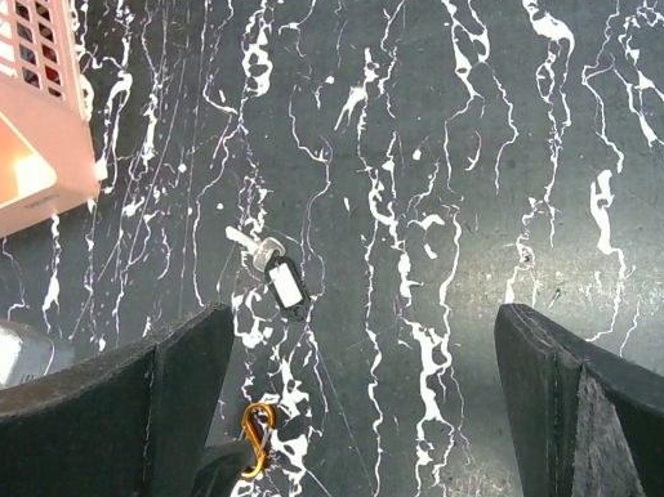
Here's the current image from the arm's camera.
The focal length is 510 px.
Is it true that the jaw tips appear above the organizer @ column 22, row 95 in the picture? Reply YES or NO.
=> NO
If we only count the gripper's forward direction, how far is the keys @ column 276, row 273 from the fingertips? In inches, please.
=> 5.5 inches
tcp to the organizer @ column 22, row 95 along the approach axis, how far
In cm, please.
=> 25.0 centimeters
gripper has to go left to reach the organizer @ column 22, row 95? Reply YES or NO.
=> YES
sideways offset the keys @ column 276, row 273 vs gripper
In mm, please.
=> 70 millimeters left
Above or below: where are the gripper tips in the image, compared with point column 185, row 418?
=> above
